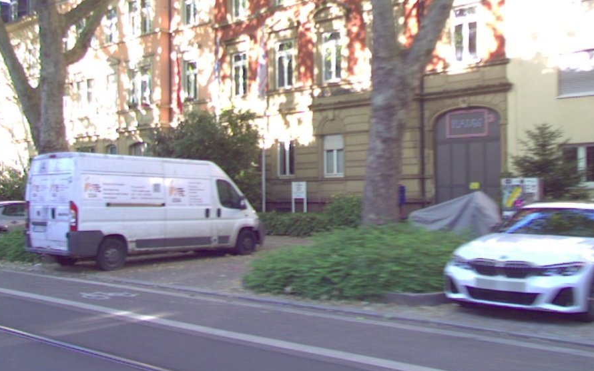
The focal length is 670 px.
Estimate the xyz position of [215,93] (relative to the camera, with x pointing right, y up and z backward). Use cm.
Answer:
(-323, 351, -2624)

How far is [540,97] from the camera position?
20.5m

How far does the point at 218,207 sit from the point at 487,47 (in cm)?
1087

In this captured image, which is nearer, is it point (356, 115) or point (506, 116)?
point (506, 116)

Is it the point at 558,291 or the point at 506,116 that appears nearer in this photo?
the point at 558,291

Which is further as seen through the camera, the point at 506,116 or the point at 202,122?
the point at 202,122

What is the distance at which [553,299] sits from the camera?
7682 mm

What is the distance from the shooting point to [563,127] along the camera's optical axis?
65.8ft

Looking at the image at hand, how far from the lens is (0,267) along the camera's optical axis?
16.3 meters

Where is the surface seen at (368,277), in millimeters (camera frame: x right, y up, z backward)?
(1042, -1305, -9668)

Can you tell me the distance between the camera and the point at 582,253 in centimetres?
796

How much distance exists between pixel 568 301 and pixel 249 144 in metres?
17.5

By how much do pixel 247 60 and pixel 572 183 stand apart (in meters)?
17.2

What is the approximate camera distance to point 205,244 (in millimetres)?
16066

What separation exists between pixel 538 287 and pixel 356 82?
57.6 ft

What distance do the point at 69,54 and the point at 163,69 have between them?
1344 centimetres

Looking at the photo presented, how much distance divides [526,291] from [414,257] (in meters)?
2.18

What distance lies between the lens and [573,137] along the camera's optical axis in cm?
1990

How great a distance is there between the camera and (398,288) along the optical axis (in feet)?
31.0

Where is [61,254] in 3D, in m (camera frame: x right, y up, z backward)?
(-4.79, -1.37, -13.51)

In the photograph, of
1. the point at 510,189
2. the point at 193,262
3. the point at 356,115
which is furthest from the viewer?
the point at 356,115

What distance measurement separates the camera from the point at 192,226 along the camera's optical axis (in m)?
15.7

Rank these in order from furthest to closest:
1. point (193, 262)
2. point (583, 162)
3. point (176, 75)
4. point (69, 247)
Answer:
point (176, 75) → point (583, 162) → point (193, 262) → point (69, 247)
